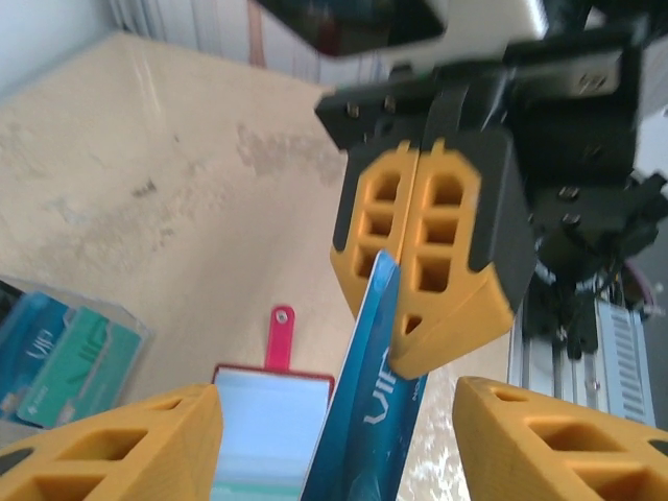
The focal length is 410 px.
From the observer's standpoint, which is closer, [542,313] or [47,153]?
[542,313]

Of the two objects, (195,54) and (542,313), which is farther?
(195,54)

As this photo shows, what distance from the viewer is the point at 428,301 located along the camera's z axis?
10.9 cm

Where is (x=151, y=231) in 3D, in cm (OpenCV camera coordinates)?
(-19.4, -1.8, 44.2)

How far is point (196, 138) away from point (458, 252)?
512 millimetres

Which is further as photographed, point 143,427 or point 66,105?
point 66,105

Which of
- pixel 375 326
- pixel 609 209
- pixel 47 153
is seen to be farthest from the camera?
pixel 47 153

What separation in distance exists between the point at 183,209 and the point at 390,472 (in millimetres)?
420

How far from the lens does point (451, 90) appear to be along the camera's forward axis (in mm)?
123

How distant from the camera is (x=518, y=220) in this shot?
0.117 metres

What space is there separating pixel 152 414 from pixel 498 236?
0.088m

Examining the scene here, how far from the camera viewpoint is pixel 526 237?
0.126m

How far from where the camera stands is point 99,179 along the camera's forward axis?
0.484m

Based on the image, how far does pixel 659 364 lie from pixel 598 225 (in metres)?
0.360

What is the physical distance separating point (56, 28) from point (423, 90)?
0.827 meters

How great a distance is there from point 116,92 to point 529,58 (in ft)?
2.075

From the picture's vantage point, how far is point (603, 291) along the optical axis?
445 mm

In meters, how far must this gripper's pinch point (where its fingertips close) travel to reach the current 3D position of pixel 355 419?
0.010

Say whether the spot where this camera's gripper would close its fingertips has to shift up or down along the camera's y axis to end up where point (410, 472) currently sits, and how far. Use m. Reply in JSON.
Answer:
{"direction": "down", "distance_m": 0.142}

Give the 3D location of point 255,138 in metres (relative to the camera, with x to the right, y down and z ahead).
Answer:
(-0.102, -0.150, 0.558)

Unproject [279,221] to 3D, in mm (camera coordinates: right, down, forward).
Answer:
(-58, -30, 468)

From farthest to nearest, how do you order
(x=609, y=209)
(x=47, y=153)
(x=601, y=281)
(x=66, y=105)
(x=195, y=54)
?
1. (x=195, y=54)
2. (x=66, y=105)
3. (x=47, y=153)
4. (x=601, y=281)
5. (x=609, y=209)

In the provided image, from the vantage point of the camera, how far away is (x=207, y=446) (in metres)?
0.085

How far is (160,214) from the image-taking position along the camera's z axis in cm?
45.8

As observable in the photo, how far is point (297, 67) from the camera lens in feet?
2.377

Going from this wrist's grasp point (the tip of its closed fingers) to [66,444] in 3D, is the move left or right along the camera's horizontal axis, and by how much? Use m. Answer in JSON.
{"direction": "left", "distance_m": 0.044}

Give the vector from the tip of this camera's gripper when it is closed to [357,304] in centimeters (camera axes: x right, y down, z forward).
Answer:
(0.7, -1.7, 2.9)
